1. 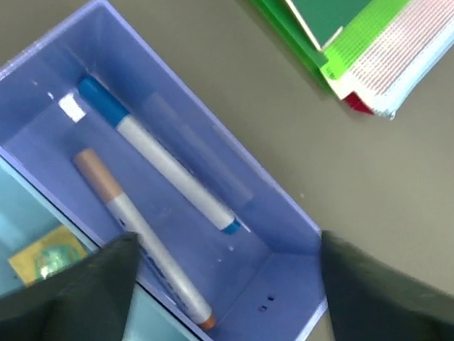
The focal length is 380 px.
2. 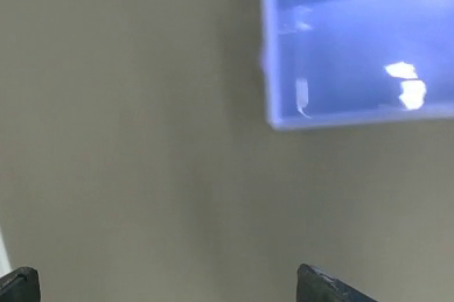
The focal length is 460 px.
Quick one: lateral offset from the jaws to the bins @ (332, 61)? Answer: About 9.9cm right.
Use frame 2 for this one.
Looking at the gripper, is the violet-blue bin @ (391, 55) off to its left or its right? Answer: Right!
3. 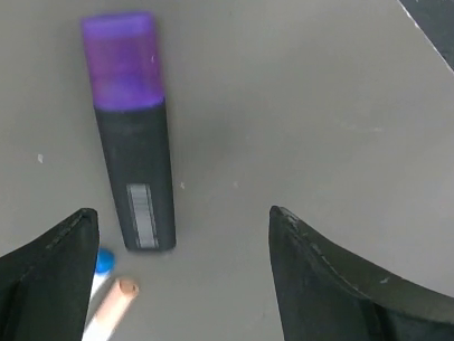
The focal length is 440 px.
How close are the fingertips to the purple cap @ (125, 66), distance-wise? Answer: Estimated at 5.7cm.
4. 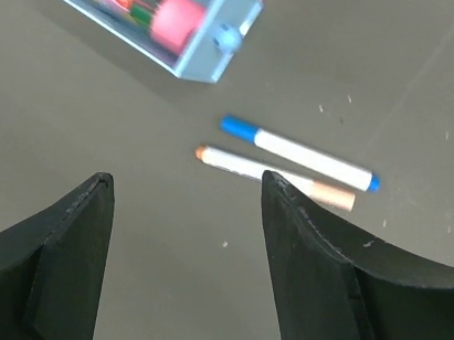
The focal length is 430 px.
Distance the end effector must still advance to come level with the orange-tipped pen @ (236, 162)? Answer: 11.7cm ahead.
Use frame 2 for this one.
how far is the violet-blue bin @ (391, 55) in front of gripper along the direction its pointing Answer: About 16.2cm, forward only.
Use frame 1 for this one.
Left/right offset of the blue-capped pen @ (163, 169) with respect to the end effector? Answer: For the blue-capped pen @ (163, 169): 3.8cm left.
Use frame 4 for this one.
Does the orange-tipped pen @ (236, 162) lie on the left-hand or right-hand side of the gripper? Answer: It's right for the orange-tipped pen @ (236, 162).
